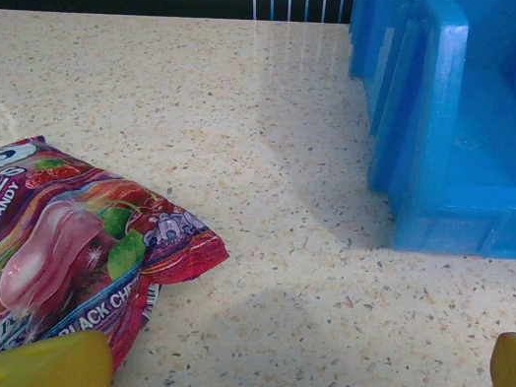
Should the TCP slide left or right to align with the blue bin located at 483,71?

right

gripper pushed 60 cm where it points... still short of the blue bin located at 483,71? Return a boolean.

False

